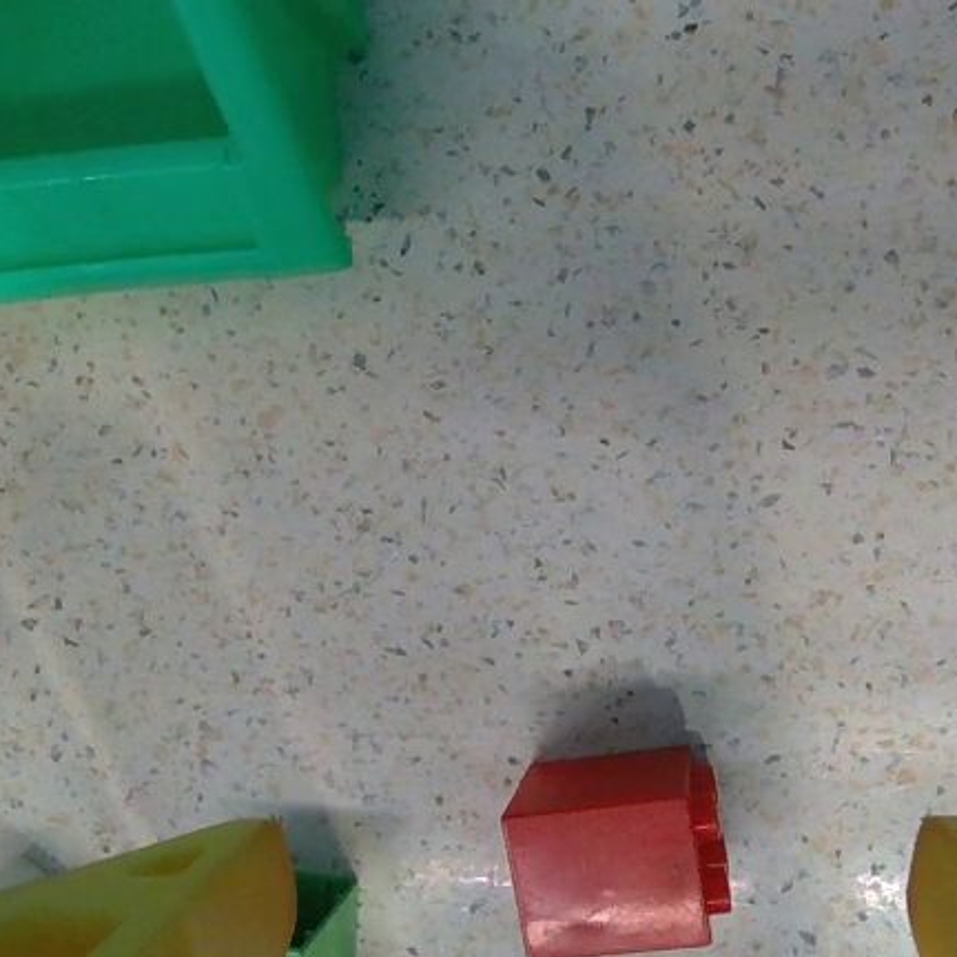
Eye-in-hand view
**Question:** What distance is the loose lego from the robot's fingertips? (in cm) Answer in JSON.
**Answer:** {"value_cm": 8.5}

